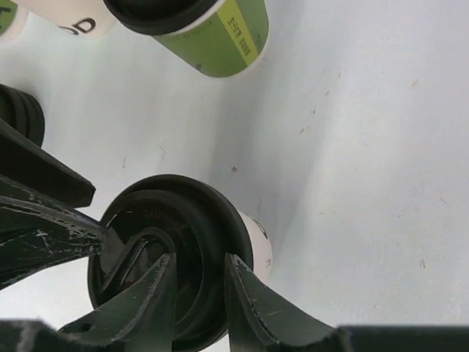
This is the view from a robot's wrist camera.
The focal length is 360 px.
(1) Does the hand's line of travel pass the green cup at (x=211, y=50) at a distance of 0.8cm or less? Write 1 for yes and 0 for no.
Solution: 0
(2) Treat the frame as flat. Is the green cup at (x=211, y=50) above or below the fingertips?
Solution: above
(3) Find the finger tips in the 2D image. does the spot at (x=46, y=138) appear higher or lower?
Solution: higher
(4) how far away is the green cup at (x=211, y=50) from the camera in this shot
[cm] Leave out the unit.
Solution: 22.8
